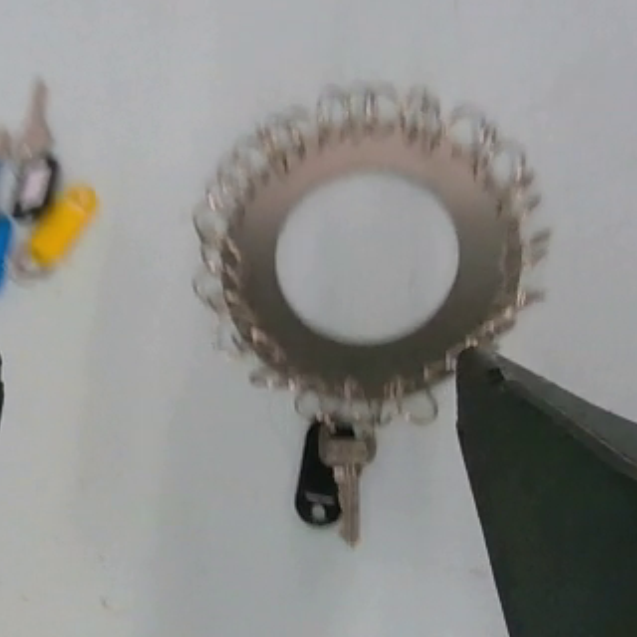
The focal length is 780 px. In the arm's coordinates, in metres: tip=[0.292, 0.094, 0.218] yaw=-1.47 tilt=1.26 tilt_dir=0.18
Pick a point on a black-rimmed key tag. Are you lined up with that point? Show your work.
Black-rimmed key tag: at (317, 508)
Where the gripper would land if it went straight down: (358, 477)
Offset right in the picture ≈ -0.018 m
Offset up in the picture ≈ -0.012 m
Picture right, in the arm's axes = (cos(yaw), sin(yaw)) = (cos(-1.47), sin(-1.47)) = (0.101, -0.995)
Picture up, in the arm's axes = (-sin(yaw), cos(yaw)) = (0.995, 0.101)
Move = offset right * picture right + offset up * picture up = -0.018 * (0.101, -0.995) + (-0.012) * (0.995, 0.101) = (-0.014, 0.017) m
Goal = tip + move = (0.292, 0.094) + (-0.014, 0.017) = (0.278, 0.111) m
Distance to move = sqrt((-0.014)^2 + 0.017^2) = 0.022 m
Lined up (within 0.02 m)? 0.022 >= 0.02, so no
